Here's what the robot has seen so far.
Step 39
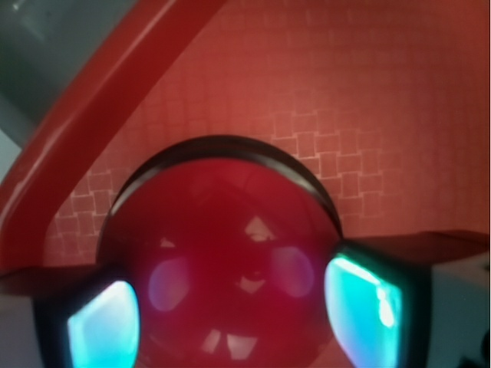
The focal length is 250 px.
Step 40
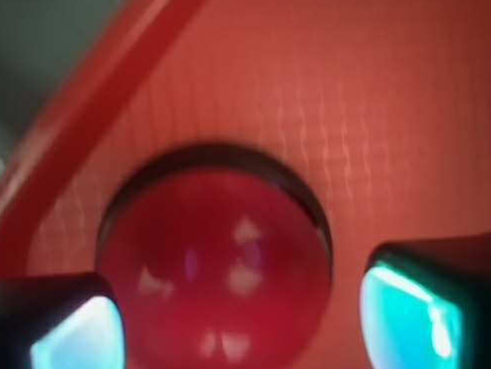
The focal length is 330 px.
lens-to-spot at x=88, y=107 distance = 4 inches
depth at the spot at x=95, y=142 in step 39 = 4 inches
